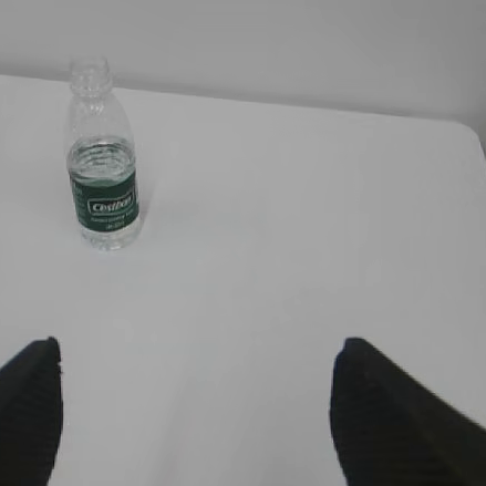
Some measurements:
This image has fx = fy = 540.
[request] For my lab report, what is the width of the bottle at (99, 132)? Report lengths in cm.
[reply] 5.6 cm or so.
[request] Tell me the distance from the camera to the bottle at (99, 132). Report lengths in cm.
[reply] It's 43.7 cm away.
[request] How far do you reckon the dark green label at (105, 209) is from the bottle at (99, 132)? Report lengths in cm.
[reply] About 7.1 cm, straight-line.
